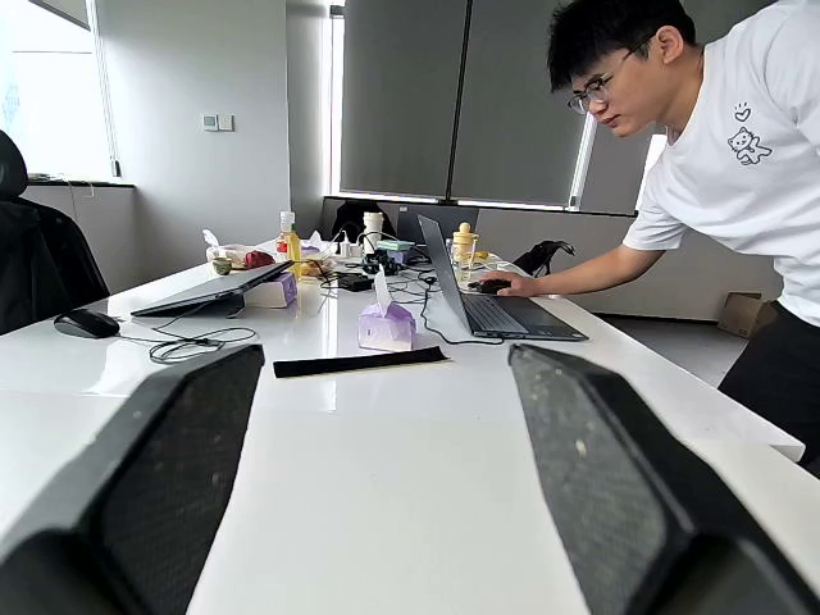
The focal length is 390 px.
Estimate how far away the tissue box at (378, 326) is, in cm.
68.8
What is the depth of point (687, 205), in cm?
74.8
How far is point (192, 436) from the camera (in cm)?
7.1
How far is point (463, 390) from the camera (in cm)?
55.9
